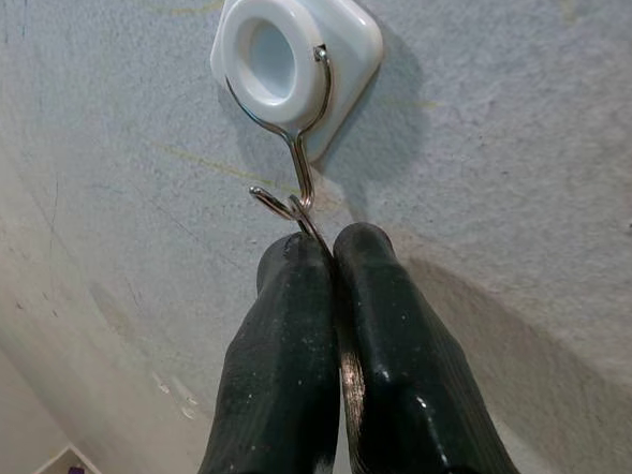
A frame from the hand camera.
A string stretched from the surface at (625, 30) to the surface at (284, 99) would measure 67 millimetres.
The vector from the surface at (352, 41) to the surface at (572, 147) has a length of 49 millimetres.
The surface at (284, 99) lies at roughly 105 millimetres from the camera.
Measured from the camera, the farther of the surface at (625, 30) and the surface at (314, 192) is the surface at (314, 192).
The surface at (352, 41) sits 93 millimetres from the camera.
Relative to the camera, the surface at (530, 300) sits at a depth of 102 millimetres.
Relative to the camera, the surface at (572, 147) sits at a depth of 80 millimetres.
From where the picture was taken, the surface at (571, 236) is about 89 millimetres away.
